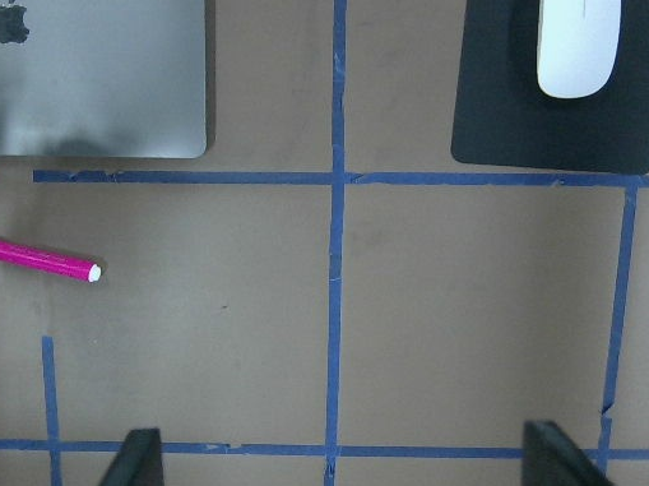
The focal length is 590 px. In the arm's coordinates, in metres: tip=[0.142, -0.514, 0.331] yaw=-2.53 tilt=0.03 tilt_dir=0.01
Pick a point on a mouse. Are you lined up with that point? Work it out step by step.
Mouse: pixel (579, 1)
Spot straight below the gripper: (318, 255)
Offset right in the picture ≈ 0.193 m
Offset up in the picture ≈ 0.190 m
Picture right, in the arm's axes = (cos(yaw), sin(yaw)) = (cos(-2.53), sin(-2.53)) = (-0.819, -0.574)
Picture up, in the arm's axes = (-sin(yaw), cos(yaw)) = (0.574, -0.819)
Move = offset right × picture right + offset up × picture up = 0.193 × (-0.819, -0.574) + 0.190 × (0.574, -0.819) = (-0.049, -0.266) m
Target = tip + move = (0.142, -0.514) + (-0.049, -0.266) = (0.093, -0.780) m
Distance to move = √((-0.049)² + (-0.266)²) = 0.270 m
Lined up (within 0.02 m)? 0.270 ≥ 0.02, so no
